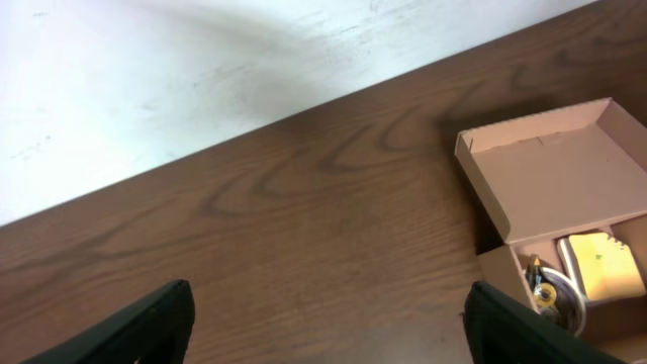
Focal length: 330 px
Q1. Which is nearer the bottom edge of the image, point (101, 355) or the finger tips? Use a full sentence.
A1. Point (101, 355) is closer to the bottom edge than the finger tips.

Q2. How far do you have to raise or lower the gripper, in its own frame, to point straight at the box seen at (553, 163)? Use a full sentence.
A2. The up/down move of the end effector in its own frame that lines it up with the box seen at (553, 163) is 84 mm down.

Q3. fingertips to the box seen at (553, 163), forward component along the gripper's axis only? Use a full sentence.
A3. The gripper's remaining advance to be level with the box seen at (553, 163) is 304 mm.

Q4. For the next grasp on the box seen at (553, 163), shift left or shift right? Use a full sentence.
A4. Aligning the TCP with the box seen at (553, 163) requires a shift to the right.

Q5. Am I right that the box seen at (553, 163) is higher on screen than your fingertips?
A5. Yes.

